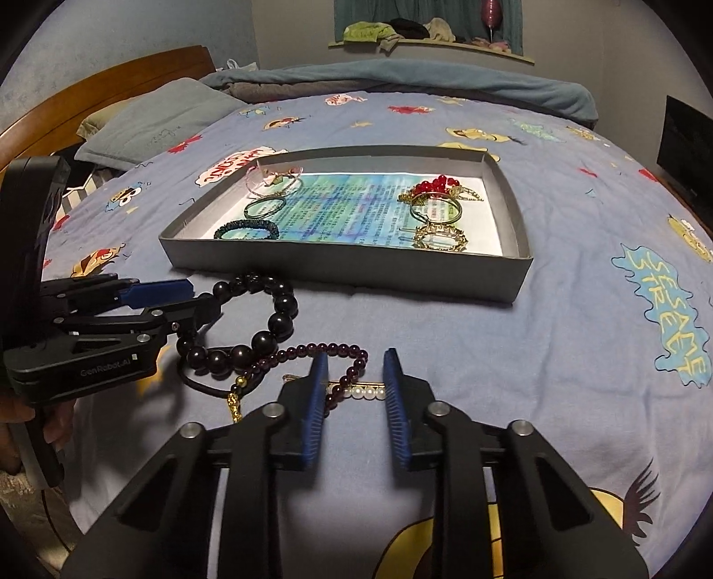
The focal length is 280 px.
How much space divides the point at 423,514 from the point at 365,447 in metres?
0.040

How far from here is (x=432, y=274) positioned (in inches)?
5.90

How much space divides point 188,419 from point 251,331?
0.222ft

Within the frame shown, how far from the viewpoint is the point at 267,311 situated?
171mm

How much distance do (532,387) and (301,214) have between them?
0.772 ft

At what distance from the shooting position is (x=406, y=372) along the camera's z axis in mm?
127

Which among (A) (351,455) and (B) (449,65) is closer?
(A) (351,455)

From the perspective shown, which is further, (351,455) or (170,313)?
(170,313)

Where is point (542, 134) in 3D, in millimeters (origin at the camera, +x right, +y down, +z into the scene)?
(448, -371, 452)

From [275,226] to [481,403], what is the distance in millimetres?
216

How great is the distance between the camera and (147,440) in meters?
0.111

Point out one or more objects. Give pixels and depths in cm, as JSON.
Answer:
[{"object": "pearl clip", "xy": [363, 392], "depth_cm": 12.2}]

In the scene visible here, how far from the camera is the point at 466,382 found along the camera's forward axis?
11.9 centimetres

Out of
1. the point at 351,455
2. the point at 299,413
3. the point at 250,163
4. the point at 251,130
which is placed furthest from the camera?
the point at 251,130

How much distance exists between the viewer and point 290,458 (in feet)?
0.202

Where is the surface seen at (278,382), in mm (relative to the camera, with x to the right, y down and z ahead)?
(-38, 46, 132)

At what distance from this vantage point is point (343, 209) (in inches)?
9.83

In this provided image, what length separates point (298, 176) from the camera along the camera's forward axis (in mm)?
323
